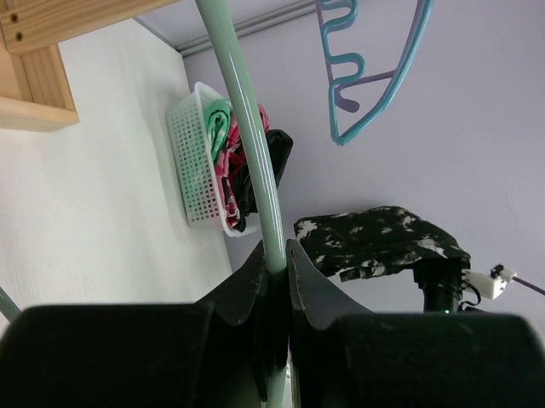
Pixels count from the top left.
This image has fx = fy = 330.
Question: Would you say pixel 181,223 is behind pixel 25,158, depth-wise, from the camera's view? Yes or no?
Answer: Yes

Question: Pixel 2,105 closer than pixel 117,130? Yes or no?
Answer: Yes

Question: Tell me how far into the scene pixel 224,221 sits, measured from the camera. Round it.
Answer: 27 inches

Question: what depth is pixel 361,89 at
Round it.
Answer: 34 inches

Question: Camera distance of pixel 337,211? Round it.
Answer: 36 inches

